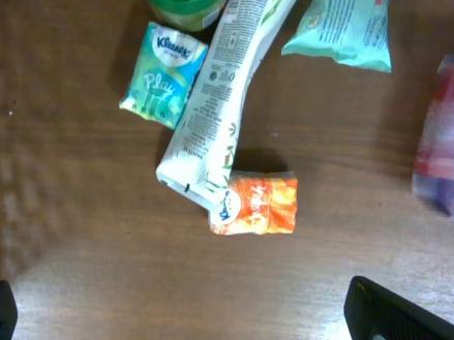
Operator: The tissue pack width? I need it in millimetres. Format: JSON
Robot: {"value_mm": 48}
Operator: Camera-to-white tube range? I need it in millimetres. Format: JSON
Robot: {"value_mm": 259}
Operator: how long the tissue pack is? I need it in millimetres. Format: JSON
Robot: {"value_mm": 74}
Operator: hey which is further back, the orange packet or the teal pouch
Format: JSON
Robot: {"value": "orange packet"}
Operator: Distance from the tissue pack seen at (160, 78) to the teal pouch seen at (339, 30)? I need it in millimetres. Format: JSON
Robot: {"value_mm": 138}
